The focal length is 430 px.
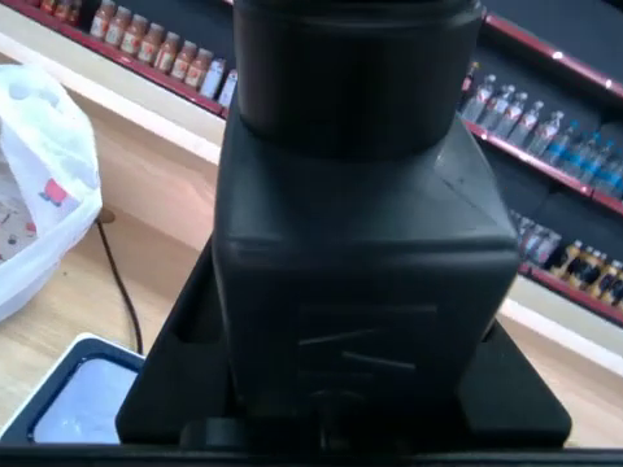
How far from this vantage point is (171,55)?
167.5 centimetres

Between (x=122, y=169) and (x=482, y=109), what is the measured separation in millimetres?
1641

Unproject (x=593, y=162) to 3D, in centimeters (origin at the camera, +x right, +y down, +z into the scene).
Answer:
(117.6, -29.6, 183.0)

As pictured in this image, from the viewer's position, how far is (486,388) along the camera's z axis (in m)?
0.071

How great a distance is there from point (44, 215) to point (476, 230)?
0.429 m

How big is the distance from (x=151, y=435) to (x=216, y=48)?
1.972 meters

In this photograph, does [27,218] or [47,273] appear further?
[27,218]

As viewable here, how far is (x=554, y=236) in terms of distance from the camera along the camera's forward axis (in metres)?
1.767

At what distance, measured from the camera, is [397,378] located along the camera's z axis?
0.206 ft

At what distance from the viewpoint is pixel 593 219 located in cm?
191.7

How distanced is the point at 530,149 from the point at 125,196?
1761mm

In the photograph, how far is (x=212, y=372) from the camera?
0.072 metres

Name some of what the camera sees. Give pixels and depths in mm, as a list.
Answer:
- scanner [69,388]: 240 mm
- black bottle [354,260]: 49 mm

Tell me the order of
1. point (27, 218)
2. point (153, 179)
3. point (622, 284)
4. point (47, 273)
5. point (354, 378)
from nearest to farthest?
point (354, 378) < point (47, 273) < point (27, 218) < point (153, 179) < point (622, 284)

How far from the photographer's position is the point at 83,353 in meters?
0.262

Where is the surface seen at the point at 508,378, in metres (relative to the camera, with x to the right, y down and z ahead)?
(0.033, 0.025, 0.074)

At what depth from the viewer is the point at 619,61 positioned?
1899mm

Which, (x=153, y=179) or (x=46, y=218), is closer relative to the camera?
(x=46, y=218)
